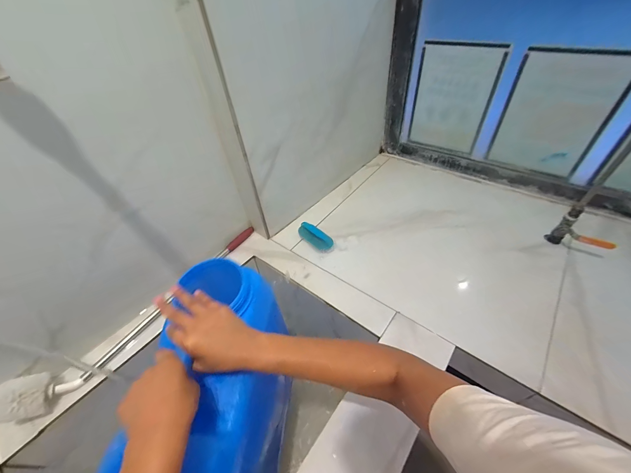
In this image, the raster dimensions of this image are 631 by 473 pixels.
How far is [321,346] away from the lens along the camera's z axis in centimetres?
36.3

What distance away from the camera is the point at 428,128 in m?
0.918

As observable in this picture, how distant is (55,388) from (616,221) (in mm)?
1378

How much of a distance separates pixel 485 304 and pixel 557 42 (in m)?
0.706

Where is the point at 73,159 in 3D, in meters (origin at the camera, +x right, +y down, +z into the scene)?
(-0.399, -0.127, 0.439)

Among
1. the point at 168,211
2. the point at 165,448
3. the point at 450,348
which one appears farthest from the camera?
the point at 168,211

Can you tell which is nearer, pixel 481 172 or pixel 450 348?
pixel 450 348

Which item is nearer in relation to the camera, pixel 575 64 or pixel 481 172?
pixel 575 64

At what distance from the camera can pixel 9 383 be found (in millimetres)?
487

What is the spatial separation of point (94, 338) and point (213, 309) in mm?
408

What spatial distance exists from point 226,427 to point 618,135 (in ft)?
3.309

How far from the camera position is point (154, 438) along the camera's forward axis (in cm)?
25.2

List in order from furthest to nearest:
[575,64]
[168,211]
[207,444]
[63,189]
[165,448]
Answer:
1. [575,64]
2. [168,211]
3. [63,189]
4. [207,444]
5. [165,448]

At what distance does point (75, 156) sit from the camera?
440 mm

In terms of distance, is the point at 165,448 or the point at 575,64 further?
the point at 575,64

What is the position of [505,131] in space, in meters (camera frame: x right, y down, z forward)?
(0.635, -0.351, 0.892)

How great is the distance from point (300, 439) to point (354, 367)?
0.600 meters

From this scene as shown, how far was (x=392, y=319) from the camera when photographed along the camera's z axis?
1.916 feet

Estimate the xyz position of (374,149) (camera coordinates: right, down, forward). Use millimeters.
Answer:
(228, -337, 1033)

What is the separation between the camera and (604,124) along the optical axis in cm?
64.0

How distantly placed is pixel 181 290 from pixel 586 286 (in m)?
0.931

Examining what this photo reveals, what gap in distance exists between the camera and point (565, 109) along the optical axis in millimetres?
705

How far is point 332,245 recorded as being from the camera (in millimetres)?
740
